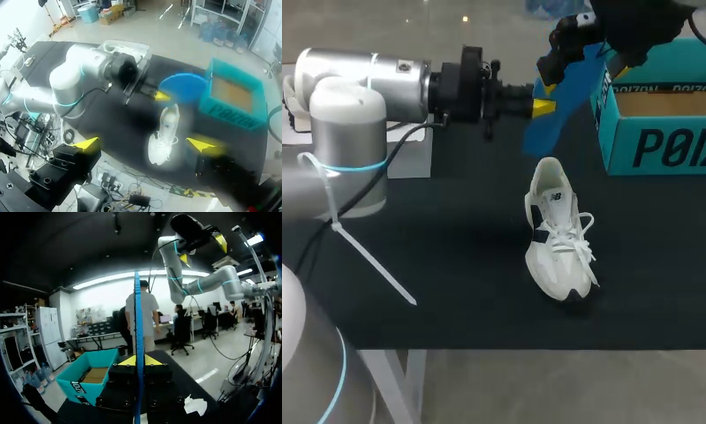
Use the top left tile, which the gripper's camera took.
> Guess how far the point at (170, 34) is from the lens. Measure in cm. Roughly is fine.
212 centimetres.
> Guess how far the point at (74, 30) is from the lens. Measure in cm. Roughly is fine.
288 centimetres.
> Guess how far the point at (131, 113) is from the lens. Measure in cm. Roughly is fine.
63 centimetres.
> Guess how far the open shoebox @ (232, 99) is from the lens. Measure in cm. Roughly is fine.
58 centimetres.
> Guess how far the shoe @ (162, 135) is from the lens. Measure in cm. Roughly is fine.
47 centimetres.
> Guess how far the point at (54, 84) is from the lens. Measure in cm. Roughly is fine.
27 centimetres.
